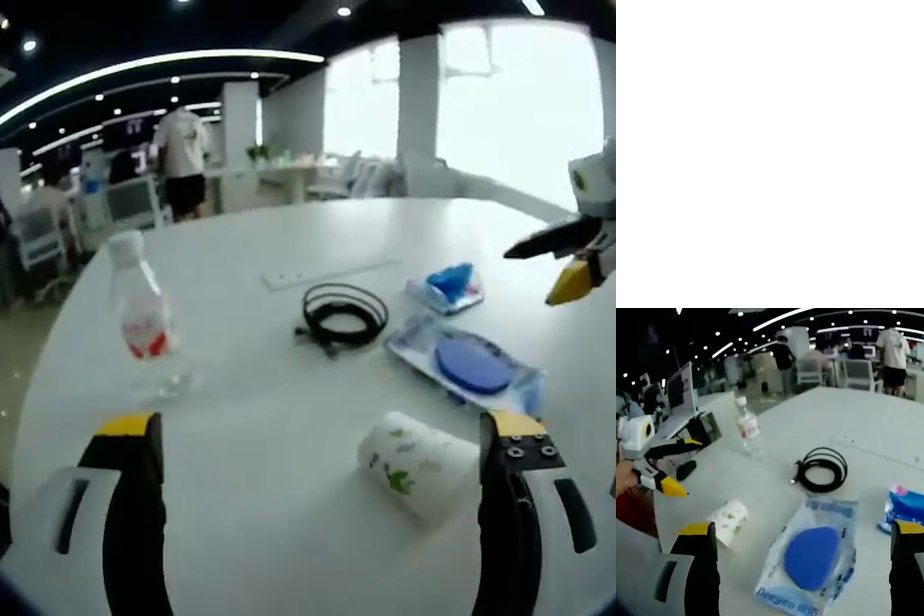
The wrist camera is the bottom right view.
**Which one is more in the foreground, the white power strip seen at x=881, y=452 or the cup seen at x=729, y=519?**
cup

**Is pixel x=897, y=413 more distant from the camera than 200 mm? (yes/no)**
yes

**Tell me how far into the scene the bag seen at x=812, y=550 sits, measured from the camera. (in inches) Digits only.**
8

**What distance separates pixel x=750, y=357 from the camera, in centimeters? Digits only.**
422

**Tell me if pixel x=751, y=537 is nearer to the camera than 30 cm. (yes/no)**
yes

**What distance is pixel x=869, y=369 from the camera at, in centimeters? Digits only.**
138

